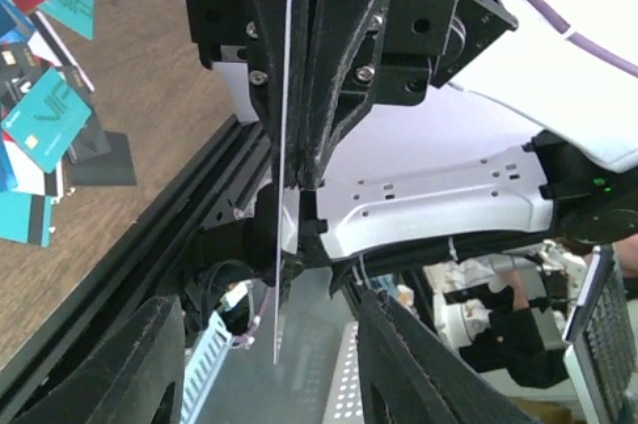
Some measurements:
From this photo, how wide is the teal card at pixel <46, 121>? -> roughly 52 mm
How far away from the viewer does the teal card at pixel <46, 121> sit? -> roughly 419 mm
